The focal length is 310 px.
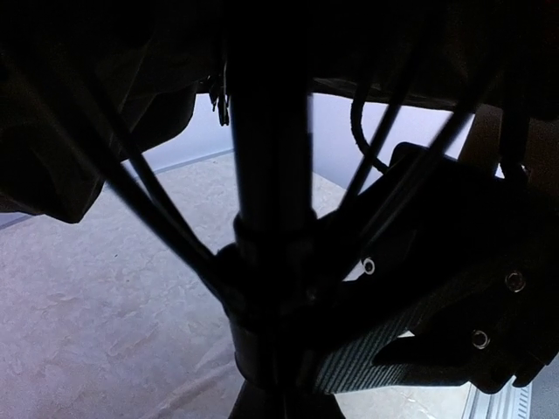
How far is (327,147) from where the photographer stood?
84.6 centimetres

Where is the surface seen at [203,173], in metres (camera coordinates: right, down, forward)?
(-0.174, -0.083, 0.680)

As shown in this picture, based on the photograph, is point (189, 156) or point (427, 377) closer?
point (427, 377)

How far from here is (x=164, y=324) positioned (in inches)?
13.61

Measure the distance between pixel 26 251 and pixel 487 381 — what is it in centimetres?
54.6

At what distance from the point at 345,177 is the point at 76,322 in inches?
28.25

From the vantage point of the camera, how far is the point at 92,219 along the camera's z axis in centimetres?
46.4

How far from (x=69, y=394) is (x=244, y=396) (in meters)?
0.307

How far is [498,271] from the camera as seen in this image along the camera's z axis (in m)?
0.073

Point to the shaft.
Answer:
[271,174]

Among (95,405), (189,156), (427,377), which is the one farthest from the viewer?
(189,156)

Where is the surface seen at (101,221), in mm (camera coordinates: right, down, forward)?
(-305, 19, 468)

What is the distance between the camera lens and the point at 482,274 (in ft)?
0.238

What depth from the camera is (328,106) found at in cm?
80.5

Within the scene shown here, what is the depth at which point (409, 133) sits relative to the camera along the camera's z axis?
0.695 metres

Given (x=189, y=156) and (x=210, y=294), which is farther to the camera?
(x=189, y=156)

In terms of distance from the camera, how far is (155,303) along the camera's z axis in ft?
1.206

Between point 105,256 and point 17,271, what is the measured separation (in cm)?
14.5
